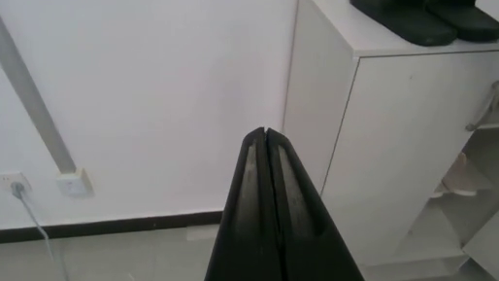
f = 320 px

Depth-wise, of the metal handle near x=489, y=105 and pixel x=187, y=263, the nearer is the metal handle near x=489, y=105.
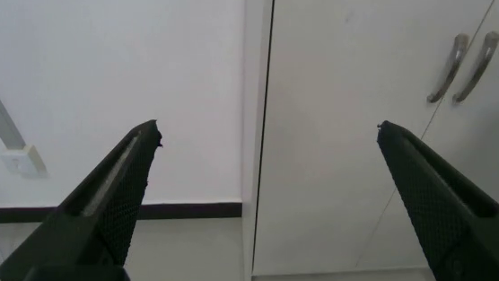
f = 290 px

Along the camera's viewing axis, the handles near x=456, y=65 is 30.7 centimeters out.
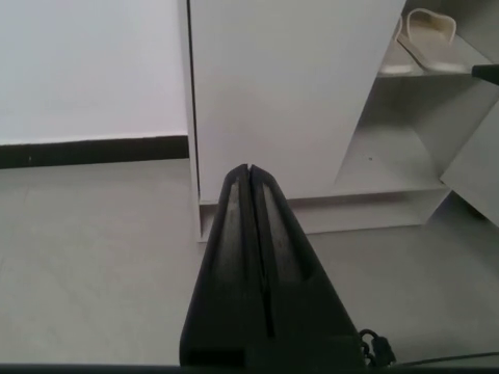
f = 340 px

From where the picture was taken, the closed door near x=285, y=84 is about 38.7 centimeters away.
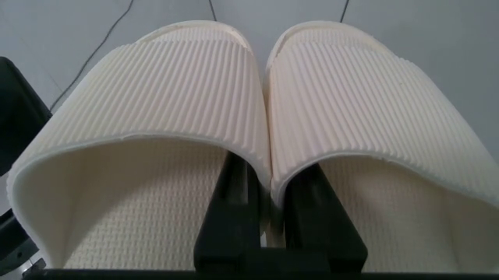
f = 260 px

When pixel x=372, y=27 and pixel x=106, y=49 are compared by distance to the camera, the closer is pixel x=372, y=27.
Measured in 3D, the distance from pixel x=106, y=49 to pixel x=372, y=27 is 84.9 centimeters.
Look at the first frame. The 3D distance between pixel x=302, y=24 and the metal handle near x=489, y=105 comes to 28.9 centimeters.
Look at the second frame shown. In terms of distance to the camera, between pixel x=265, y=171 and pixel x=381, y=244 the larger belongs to pixel x=381, y=244.
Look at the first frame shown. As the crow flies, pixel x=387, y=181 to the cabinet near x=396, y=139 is 9.5 centimeters.
